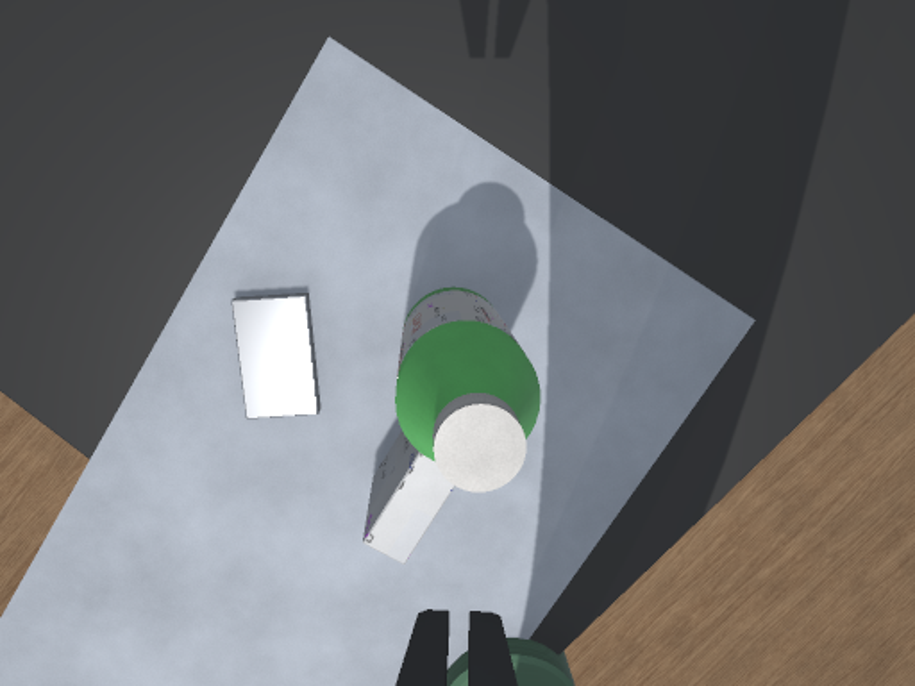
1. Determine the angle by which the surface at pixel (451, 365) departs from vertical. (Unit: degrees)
about 24°
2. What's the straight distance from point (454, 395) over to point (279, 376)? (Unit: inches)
about 6.9 inches
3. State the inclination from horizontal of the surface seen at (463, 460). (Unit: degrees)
about 0°
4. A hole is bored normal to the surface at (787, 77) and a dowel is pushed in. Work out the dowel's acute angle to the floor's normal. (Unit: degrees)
about 0°
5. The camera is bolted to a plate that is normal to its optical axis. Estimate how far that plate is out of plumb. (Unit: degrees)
about 78°
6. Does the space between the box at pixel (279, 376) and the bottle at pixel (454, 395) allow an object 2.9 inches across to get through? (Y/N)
N
